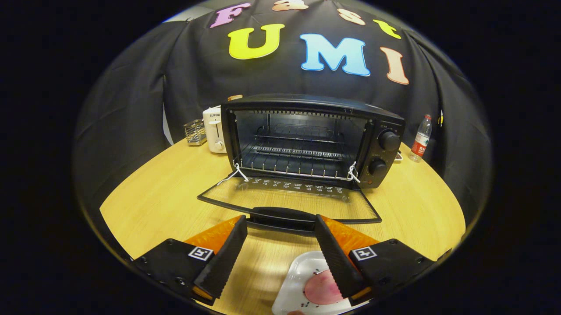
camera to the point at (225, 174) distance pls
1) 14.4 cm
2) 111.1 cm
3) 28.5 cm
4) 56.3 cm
3
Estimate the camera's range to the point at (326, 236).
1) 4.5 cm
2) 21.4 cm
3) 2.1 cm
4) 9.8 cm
4
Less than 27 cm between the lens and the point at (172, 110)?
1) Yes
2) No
2
